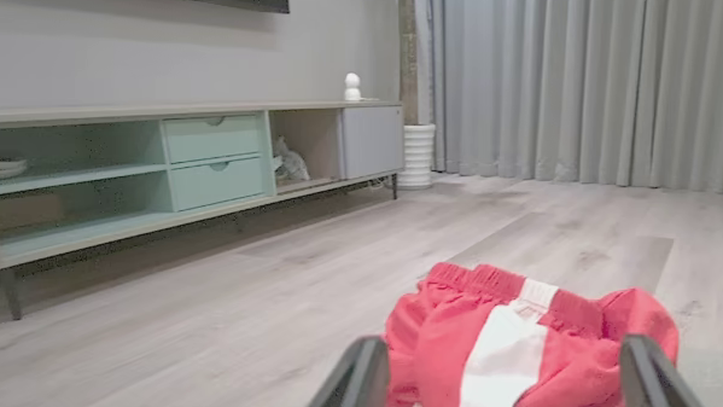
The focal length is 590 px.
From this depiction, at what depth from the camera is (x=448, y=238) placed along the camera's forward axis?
2359 millimetres

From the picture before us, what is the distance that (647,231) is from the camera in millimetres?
2347

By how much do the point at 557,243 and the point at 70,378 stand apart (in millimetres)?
1626

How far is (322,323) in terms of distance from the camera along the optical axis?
1548 mm

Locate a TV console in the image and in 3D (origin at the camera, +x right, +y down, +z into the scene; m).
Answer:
(136, 160), at (-0.694, -0.124, 2.123)

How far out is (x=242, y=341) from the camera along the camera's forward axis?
1472mm

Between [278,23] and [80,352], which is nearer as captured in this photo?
[80,352]

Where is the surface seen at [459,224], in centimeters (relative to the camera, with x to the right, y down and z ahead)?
(43.0, 8.6, 261.5)

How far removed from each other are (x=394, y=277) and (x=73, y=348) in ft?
2.867

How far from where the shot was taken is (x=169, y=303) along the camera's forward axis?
1.762 metres

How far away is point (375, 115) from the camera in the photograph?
298.6 cm

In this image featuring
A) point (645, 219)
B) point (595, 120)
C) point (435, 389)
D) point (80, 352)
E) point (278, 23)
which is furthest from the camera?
point (595, 120)

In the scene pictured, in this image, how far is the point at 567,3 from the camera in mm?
3615

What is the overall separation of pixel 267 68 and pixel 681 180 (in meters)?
2.398

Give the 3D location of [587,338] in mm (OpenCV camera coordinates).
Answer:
(125, 74, 308)

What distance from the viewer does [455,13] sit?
13.147ft

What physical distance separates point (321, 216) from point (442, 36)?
1.833 m

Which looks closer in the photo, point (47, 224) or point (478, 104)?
point (47, 224)
